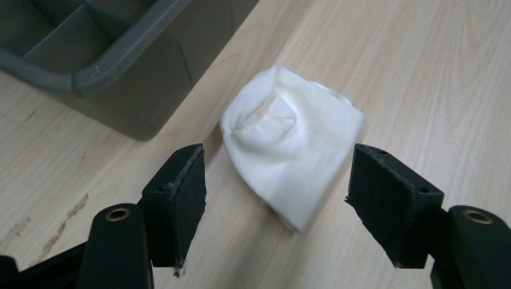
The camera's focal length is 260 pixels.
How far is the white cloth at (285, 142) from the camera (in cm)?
16.0
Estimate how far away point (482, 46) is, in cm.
21.2
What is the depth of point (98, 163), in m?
0.18
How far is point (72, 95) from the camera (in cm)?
11.0
